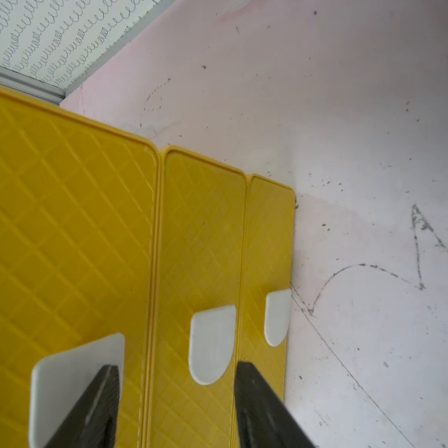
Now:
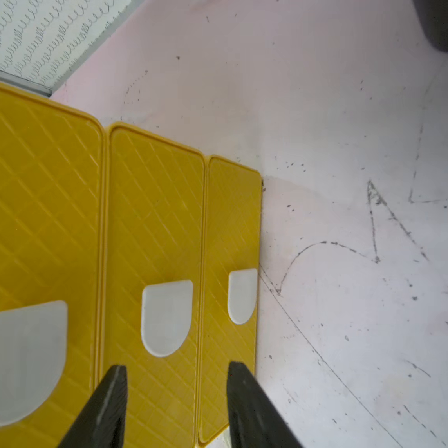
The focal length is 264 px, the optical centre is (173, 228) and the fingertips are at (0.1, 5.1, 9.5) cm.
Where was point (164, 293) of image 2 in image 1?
[210, 320]
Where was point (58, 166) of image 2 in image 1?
[117, 194]
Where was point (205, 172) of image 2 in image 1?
[246, 193]
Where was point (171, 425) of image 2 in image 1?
out of view
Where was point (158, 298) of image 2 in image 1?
[204, 326]
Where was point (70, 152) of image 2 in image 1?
[129, 180]
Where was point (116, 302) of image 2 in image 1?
[165, 329]
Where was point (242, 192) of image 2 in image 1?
[278, 210]
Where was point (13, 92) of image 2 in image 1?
[79, 120]
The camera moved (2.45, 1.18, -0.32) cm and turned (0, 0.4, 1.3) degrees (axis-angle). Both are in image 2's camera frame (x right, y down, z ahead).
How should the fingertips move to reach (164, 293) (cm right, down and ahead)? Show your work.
Same point in image 1: (210, 320)
Lens distortion: small
Corrected for the turn = (210, 320) rotated by (0, -0.4, -1.3) degrees = (210, 319)
Disparity in x = 210 - 164 = 46 px
Pixels from centre = 210 - 173 = 37 px
Depth = (focal length * move right - pixels from centre * move ahead) / disparity = (264 * 2.45 - 37 * (-0.32)) / 46 = (646.8 - (-11.84)) / 46 = 658.64 / 46 = 14.3 cm
Right of the camera ~ -0.5 cm
Down from the camera ~ 3.3 cm
Offset = (right, down, depth) - fingertips = (-0.5, 3.3, 14.3) - (0.1, 5.1, 9.5) = (-0.6, -1.8, 4.8) cm
Between the fingers? no
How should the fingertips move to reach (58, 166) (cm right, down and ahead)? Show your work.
Same point in image 1: (117, 194)
Lens distortion: small
Corrected for the turn = (117, 194) rotated by (0, -0.4, -1.3) degrees = (114, 195)
Disparity in x = 114 - 58 = 56 px
Pixels from centre = 114 - 173 = -59 px
Depth = (focal length * move right - pixels from centre * move ahead) / disparity = (264 * 2.45 - (-59) * (-0.32)) / 56 = (646.8 - 18.88) / 56 = 627.92 / 56 = 11.2 cm
Right of the camera = (x - centre x) * depth / focal length = (58 - 173) * 11.2 / 264 = -4.9 cm
Down from the camera = (y - centre y) * depth / focal length = (166 - 228) * 11.2 / 264 = -2.6 cm
Offset = (right, down, depth) - fingertips = (-4.9, -2.6, 11.2) - (0.1, 5.1, 9.5) = (-5.0, -7.7, 1.7) cm
Between the fingers? no
